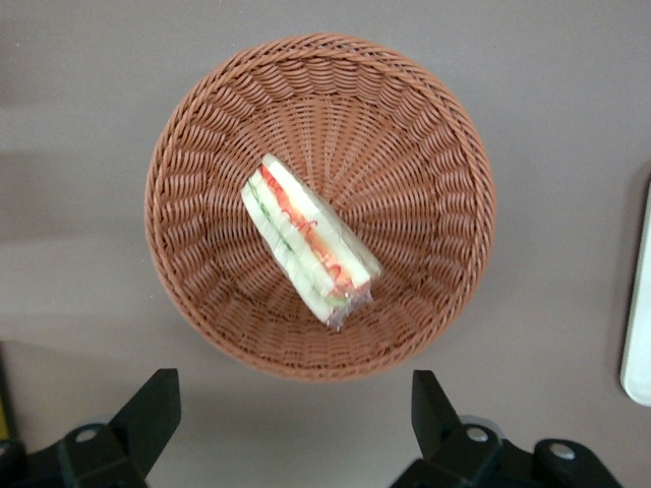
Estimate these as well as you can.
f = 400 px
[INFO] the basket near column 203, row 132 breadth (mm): 285
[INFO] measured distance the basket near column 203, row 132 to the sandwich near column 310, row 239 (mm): 137
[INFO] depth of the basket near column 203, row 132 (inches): 13.0
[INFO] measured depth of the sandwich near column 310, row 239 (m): 0.287
